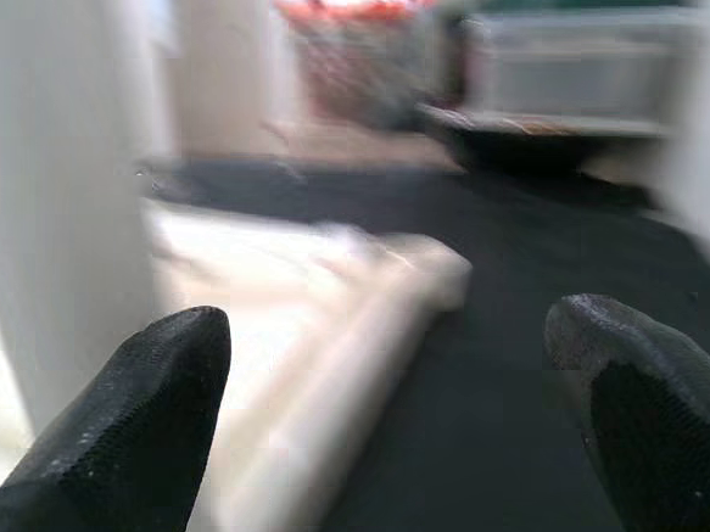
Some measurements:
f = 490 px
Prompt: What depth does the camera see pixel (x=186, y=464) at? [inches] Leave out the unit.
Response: 3.0

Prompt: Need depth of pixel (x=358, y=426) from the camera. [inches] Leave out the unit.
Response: 11.3

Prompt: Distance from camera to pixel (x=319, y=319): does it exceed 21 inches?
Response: nope

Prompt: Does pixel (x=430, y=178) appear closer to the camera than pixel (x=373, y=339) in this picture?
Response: nope

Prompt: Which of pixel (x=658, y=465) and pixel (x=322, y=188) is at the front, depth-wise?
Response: pixel (x=658, y=465)

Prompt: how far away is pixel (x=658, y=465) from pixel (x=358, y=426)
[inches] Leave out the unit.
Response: 9.2

